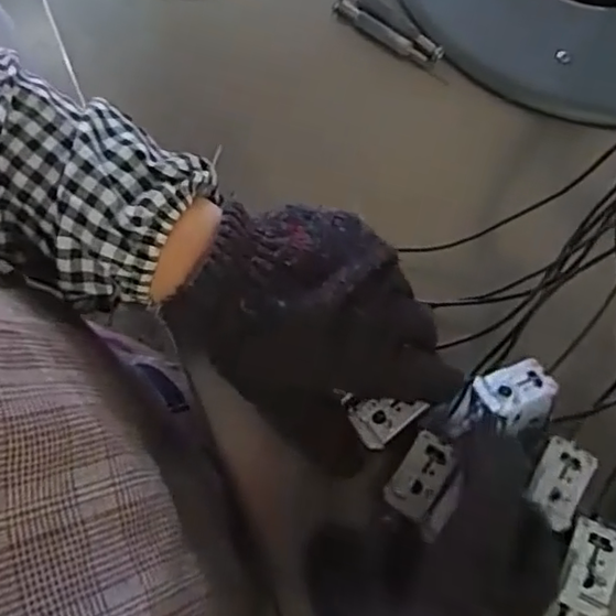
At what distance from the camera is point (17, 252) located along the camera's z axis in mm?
317

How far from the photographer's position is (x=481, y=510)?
0.343 m

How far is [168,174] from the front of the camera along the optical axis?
312 millimetres

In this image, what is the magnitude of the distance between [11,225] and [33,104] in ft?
0.188

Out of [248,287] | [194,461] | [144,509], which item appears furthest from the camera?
[194,461]

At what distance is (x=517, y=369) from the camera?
14.17 inches

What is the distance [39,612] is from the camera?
0.227 m

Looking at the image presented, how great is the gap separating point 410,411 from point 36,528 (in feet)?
0.592

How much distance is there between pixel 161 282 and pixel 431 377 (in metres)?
0.135

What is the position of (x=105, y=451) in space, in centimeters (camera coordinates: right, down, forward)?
(-7.4, 5.0, 26.0)

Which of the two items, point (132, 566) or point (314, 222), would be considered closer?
point (132, 566)

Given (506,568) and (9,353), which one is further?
(506,568)

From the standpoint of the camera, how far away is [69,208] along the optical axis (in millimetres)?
291

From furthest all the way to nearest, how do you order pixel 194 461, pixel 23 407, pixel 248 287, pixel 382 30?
pixel 382 30, pixel 194 461, pixel 248 287, pixel 23 407

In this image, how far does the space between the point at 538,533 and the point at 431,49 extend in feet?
1.009

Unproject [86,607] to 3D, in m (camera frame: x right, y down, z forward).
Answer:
(-0.071, 0.094, 0.236)

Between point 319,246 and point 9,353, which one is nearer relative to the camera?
point 9,353

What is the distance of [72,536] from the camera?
245 mm

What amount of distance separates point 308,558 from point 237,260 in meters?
0.137

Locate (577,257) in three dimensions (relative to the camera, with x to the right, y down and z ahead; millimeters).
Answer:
(134, -27, 346)

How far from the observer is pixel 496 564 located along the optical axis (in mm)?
331

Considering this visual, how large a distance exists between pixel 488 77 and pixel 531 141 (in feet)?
0.234

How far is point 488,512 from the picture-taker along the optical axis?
0.342 meters
